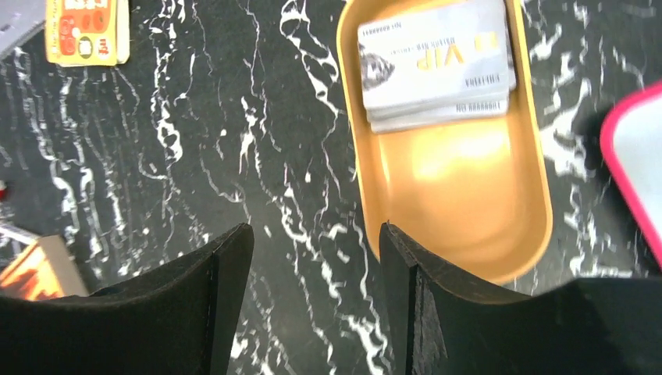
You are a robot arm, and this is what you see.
Robot, how far are your fingertips from the tan tray seen at <453, 177>?
1) 59 mm 2) 124 mm
2
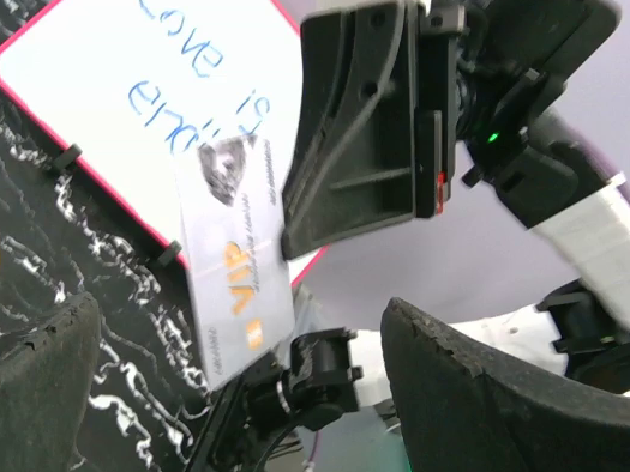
Robot, how far are your fingertips from the VIP credit card seen at <228, 194>?
1) 14 mm 2) 8 mm 3) 47 mm 4) 26 mm
3
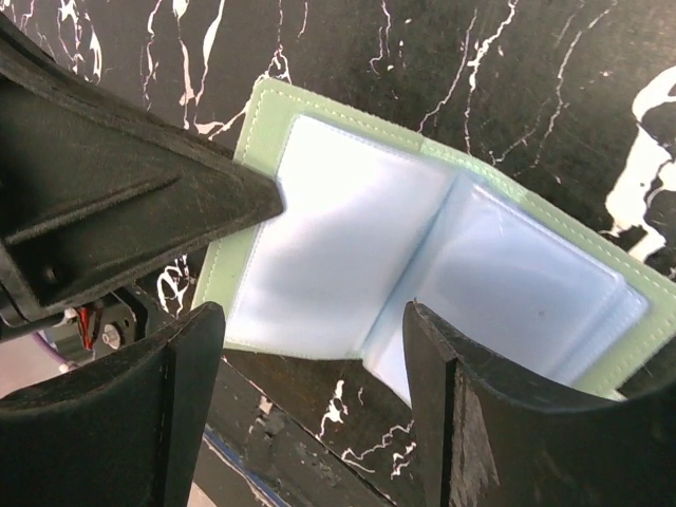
Robot, how far are your fingertips from the sage-green card holder seen at <407, 226>?
1) 191 mm 2) 74 mm 3) 119 mm 4) 46 mm
4
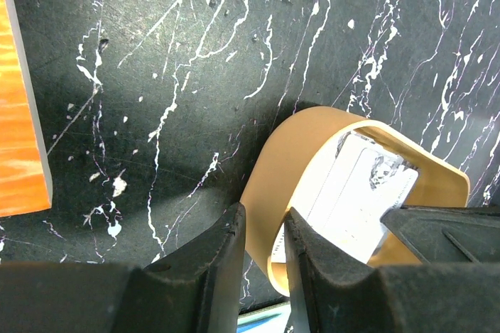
Robot, how far are your fingertips from the orange booklet seen at <11, 170>?
1) 97 mm 2) 56 mm
1
